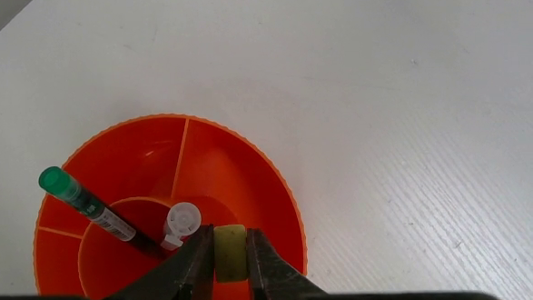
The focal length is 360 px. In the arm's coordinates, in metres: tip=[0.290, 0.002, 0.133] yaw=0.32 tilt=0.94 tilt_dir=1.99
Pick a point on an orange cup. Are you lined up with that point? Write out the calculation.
Orange cup: pixel (251, 165)
Spot straight below the gripper: (231, 232)
Offset right in the image ≈ 0.004 m
Offset up in the image ≈ 0.032 m
Image right, in the arm's axes = (cos(yaw), sin(yaw)) = (cos(0.32), sin(0.32)) = (0.949, 0.315)
Image up, in the arm's axes = (-sin(yaw), cos(yaw)) = (-0.315, 0.949)
Move = offset right × image right + offset up × image up = 0.004 × (0.949, 0.315) + 0.032 × (-0.315, 0.949) = (-0.006, 0.032) m
Goal = tip + move = (0.290, 0.002) + (-0.006, 0.032) = (0.284, 0.034) m
Length of the move = √((-0.006)² + 0.032²) = 0.033 m
Lined up (within 0.02 m)? 0.033 ≥ 0.02, so no
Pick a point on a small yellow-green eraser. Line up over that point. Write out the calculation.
Small yellow-green eraser: pixel (230, 257)
Spot straight below the gripper: (231, 232)
Offset right in the image ≈ 0.001 m
Offset up in the image ≈ -0.010 m
Image right, in the arm's axes = (cos(yaw), sin(yaw)) = (cos(0.32), sin(0.32)) = (0.949, 0.315)
Image up, in the arm's axes = (-sin(yaw), cos(yaw)) = (-0.315, 0.949)
Move = offset right × image right + offset up × image up = 0.001 × (0.949, 0.315) + (-0.010) × (-0.315, 0.949) = (0.004, -0.009) m
Goal = tip + move = (0.290, 0.002) + (0.004, -0.009) = (0.294, -0.007) m
Length of the move = √(0.004² + (-0.009)²) = 0.010 m
Lined up before the move (within 0.02 m)? 0.010 < 0.02, so yes
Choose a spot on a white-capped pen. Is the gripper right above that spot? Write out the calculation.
White-capped pen: pixel (183, 219)
Spot straight below the gripper: (231, 232)
Offset right in the image ≈ -0.018 m
Offset up in the image ≈ 0.006 m
Image right, in the arm's axes = (cos(yaw), sin(yaw)) = (cos(0.32), sin(0.32)) = (0.949, 0.315)
Image up, in the arm's axes = (-sin(yaw), cos(yaw)) = (-0.315, 0.949)
Move = offset right × image right + offset up × image up = -0.018 × (0.949, 0.315) + 0.006 × (-0.315, 0.949) = (-0.019, 0.000) m
Goal = tip + move = (0.290, 0.002) + (-0.019, 0.000) = (0.271, 0.002) m
Length of the move = √((-0.019)² + 0.000²) = 0.019 m
Lined up (within 0.02 m)? 0.019 < 0.02, so yes
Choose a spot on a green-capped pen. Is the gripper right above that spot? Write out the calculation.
Green-capped pen: pixel (63, 181)
Spot straight below the gripper: (231, 232)
Offset right in the image ≈ -0.050 m
Offset up in the image ≈ 0.020 m
Image right, in the arm's axes = (cos(yaw), sin(yaw)) = (cos(0.32), sin(0.32)) = (0.949, 0.315)
Image up, in the arm's axes = (-sin(yaw), cos(yaw)) = (-0.315, 0.949)
Move = offset right × image right + offset up × image up = -0.050 × (0.949, 0.315) + 0.020 × (-0.315, 0.949) = (-0.054, 0.003) m
Goal = tip + move = (0.290, 0.002) + (-0.054, 0.003) = (0.236, 0.005) m
Length of the move = √((-0.054)² + 0.003²) = 0.054 m
Lined up (within 0.02 m)? 0.054 ≥ 0.02, so no
